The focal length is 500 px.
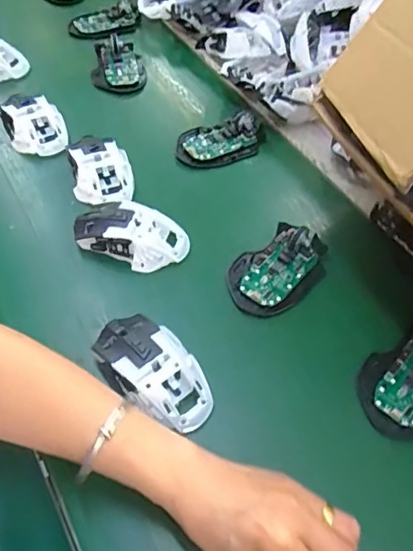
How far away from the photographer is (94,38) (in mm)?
746

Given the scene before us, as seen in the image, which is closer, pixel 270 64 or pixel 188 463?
pixel 188 463

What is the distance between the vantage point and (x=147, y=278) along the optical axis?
507mm

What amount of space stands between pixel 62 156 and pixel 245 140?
0.728ft

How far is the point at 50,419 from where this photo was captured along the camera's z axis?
0.345m

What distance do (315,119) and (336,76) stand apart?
23.9cm

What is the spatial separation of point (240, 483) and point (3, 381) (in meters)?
0.174

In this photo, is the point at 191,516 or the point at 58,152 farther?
the point at 58,152

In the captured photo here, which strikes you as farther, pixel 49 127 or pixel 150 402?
pixel 49 127

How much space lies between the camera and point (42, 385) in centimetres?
34.4

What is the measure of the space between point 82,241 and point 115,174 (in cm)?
9.8

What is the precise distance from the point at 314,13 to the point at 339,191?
0.267 m

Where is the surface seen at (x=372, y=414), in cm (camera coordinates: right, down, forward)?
(13.8, 11.6, 40.9)

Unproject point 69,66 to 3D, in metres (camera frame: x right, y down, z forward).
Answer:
(-0.194, -0.295, 0.708)

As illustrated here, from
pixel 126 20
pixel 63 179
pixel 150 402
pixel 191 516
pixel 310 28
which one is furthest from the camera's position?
pixel 126 20

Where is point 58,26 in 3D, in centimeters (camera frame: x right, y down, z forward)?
(-22.7, -38.4, 77.4)

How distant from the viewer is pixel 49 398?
1.131 ft

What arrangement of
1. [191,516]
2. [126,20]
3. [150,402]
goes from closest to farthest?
1. [191,516]
2. [150,402]
3. [126,20]

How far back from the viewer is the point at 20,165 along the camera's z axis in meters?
0.593

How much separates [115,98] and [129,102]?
2.2cm

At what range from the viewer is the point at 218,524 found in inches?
11.94

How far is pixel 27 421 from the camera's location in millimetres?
341

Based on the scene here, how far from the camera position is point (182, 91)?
0.700 meters
